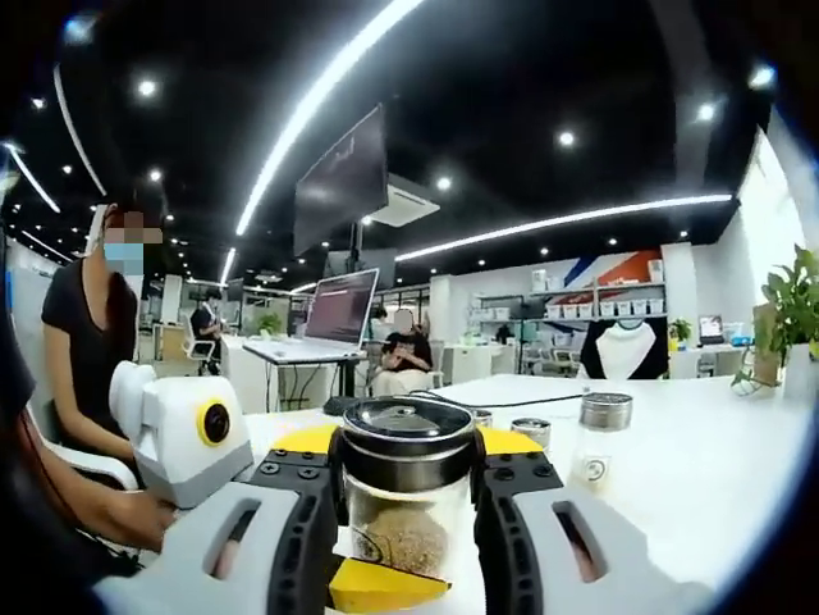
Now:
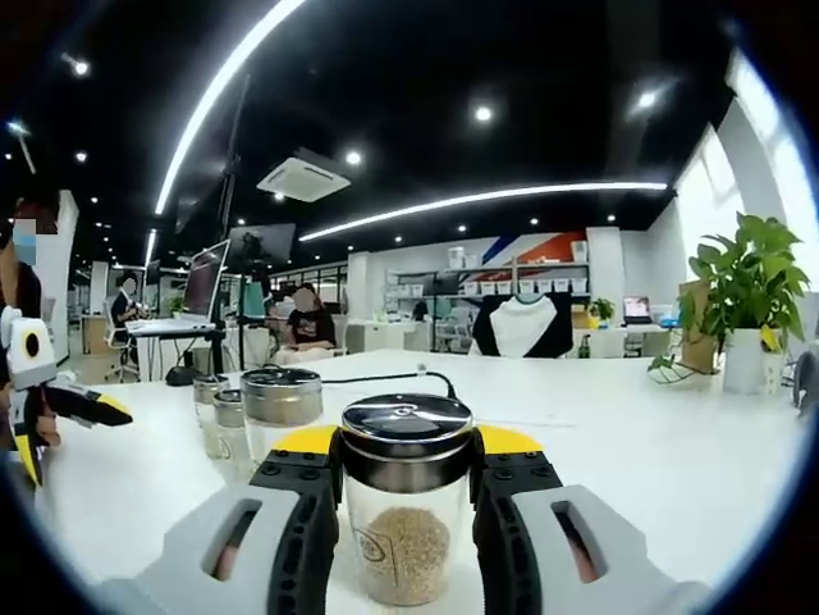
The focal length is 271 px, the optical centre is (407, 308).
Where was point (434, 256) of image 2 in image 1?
[515, 279]
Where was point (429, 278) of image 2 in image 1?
[515, 302]
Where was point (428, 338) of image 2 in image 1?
[513, 362]
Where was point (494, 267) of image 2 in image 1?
[575, 289]
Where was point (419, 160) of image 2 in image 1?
[503, 184]
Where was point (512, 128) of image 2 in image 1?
[589, 148]
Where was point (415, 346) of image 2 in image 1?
[501, 369]
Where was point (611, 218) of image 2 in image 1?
[683, 234]
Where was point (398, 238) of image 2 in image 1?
[482, 262]
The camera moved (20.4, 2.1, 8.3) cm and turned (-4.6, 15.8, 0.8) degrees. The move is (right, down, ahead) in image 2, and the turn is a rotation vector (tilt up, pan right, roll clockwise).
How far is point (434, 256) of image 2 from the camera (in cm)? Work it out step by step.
In image 1: (515, 279)
Lens distortion: small
Without the rotation = (515, 279) rotated by (4.6, -15.8, -0.8) degrees = (435, 258)
Parallax in y = 258 − 256 = 2 px, too small to triangulate
Depth ≈ 554.7 cm
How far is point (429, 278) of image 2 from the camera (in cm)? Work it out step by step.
In image 1: (515, 302)
Lens distortion: small
Without the rotation = (515, 302) rotated by (4.6, -15.8, -0.8) degrees = (435, 280)
Parallax in x = 435 − 429 = 6 px, too small to triangulate
Depth ≈ 404.4 cm
